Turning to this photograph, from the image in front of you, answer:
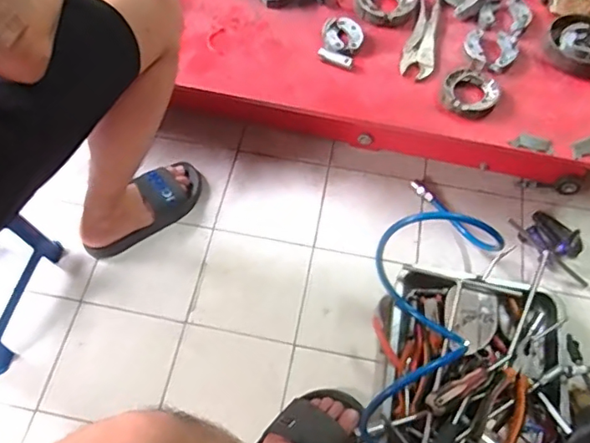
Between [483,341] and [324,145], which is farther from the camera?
[324,145]

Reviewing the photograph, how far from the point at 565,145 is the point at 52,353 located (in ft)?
3.226

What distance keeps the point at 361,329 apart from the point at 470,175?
1.376 ft

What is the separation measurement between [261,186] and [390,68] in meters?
0.345

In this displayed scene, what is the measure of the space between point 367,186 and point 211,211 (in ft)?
1.079

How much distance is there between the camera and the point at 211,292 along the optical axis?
0.997 metres

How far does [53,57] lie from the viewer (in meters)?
0.645

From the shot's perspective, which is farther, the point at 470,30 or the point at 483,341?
the point at 470,30

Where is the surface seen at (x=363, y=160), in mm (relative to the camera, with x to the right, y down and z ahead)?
(145, -129, 1168)

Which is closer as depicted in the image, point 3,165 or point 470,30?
point 3,165

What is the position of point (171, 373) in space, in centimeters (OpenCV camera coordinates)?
(-21.6, 26.5, 92.1)

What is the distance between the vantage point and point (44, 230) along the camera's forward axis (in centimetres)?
109.2

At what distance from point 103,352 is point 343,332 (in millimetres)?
432

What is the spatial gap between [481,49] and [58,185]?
90.2 cm

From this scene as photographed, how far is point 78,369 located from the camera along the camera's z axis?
924 millimetres

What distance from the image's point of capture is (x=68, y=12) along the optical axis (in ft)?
2.157

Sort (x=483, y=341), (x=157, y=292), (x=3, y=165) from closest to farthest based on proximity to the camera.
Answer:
(x=3, y=165) → (x=483, y=341) → (x=157, y=292)

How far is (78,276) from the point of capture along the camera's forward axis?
100.5 centimetres

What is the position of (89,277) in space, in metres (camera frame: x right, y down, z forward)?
(-0.390, 0.107, 1.006)

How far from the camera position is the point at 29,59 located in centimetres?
60.9

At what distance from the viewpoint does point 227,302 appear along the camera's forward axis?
98.7cm

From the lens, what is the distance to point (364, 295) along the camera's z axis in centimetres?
101.7

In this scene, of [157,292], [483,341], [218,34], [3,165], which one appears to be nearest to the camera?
[3,165]
